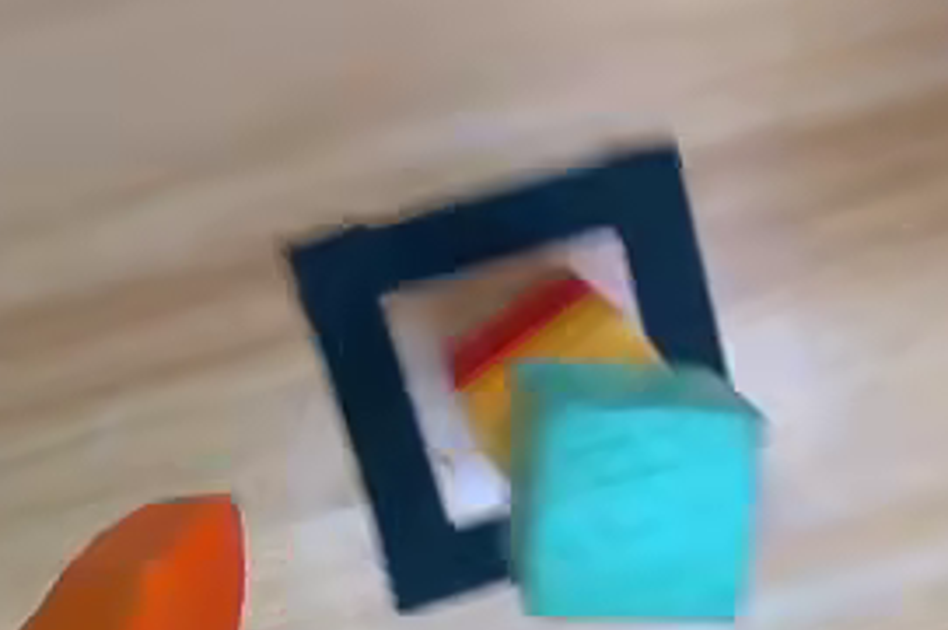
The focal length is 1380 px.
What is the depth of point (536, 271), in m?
0.353
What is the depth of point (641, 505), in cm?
24.5
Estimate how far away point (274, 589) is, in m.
0.364
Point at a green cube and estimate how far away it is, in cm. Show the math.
Location: (631, 456)
Endpoints: (636, 365), (636, 617)
Span in the image = 617 - 365 = 252 px
Real span ≈ 4.7 cm
Depth = focal length · real span / span in the image = 1380 · 4.7 / 252 = 25.7 cm
